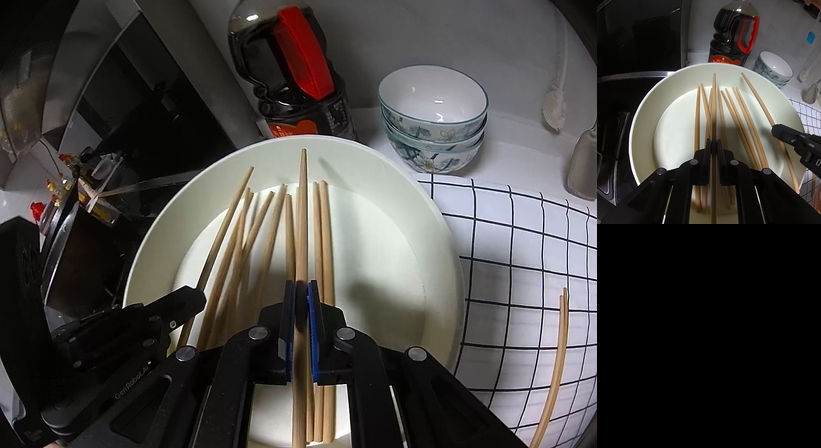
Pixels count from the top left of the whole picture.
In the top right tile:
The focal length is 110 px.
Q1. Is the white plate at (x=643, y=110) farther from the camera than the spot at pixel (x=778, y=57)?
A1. nope

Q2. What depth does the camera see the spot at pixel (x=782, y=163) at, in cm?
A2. 15.9 centimetres

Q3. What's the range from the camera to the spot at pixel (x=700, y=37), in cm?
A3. 26.2 centimetres

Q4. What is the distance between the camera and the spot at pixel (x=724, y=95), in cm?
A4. 22.6 centimetres

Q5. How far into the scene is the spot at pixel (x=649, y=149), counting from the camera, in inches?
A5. 5.6 inches

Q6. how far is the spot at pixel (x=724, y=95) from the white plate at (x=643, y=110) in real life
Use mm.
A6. 162 millimetres

